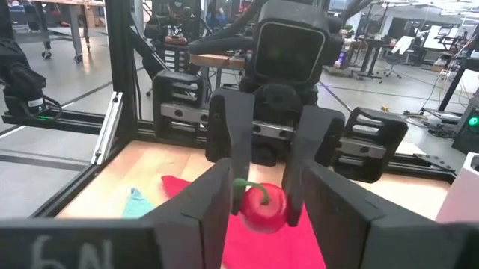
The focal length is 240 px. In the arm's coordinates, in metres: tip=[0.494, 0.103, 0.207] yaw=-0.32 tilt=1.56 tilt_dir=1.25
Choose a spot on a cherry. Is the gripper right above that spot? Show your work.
Cherry: at (263, 207)
Where the gripper would land: (253, 221)
Offset right in the image ≈ 0.005 m
Offset up in the image ≈ 0.007 m
Image right, in the arm's axes = (cos(yaw), sin(yaw)) = (cos(-0.32), sin(-0.32)) = (0.949, -0.315)
Image up, in the arm's axes = (-sin(yaw), cos(yaw)) = (0.315, 0.949)
Move = offset right * image right + offset up * image up = 0.005 * (0.949, -0.315) + 0.007 * (0.315, 0.949) = (0.007, 0.005) m
Goal = tip + move = (0.494, 0.103) + (0.007, 0.005) = (0.501, 0.108) m
Length of the move = sqrt(0.007^2 + 0.005^2) = 0.009 m
Lined up (within 0.02 m)? 0.009 < 0.02, so yes
